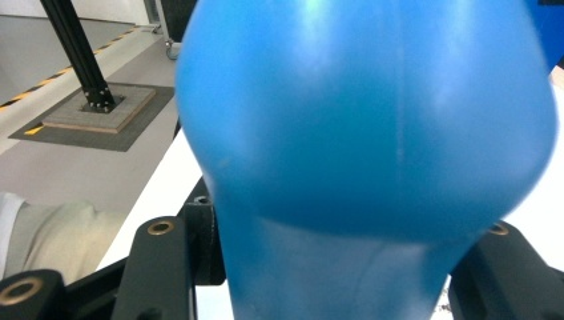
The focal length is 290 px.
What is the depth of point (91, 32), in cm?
228.4
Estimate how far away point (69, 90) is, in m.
1.592
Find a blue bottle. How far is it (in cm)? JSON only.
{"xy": [366, 120], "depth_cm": 4.1}
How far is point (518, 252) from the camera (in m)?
0.066
